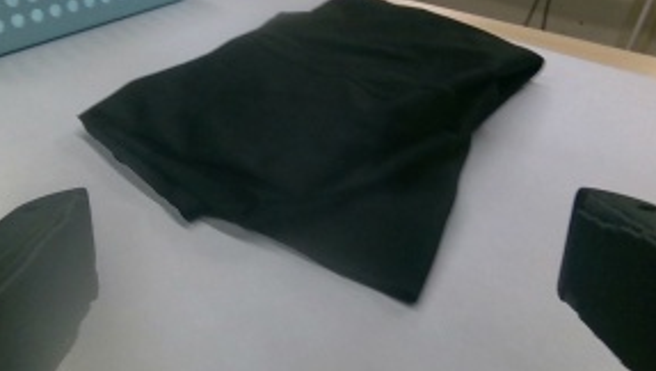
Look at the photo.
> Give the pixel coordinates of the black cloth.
(323, 115)
